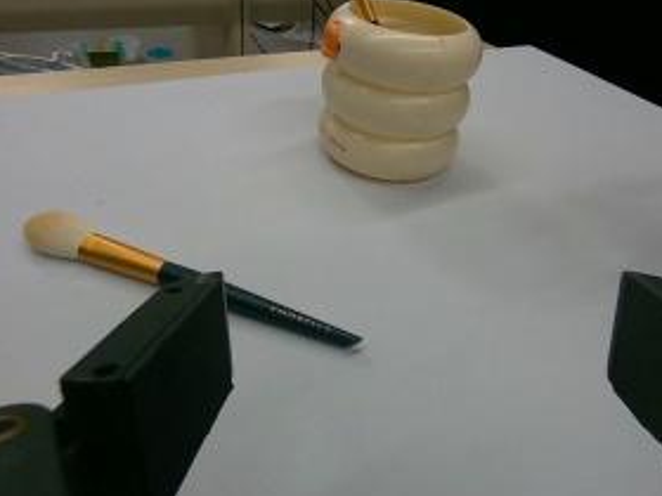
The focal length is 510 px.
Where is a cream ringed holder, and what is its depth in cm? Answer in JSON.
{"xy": [393, 86], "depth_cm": 31.3}
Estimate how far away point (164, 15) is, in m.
1.515
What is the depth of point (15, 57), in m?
1.884
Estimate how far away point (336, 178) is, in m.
0.358
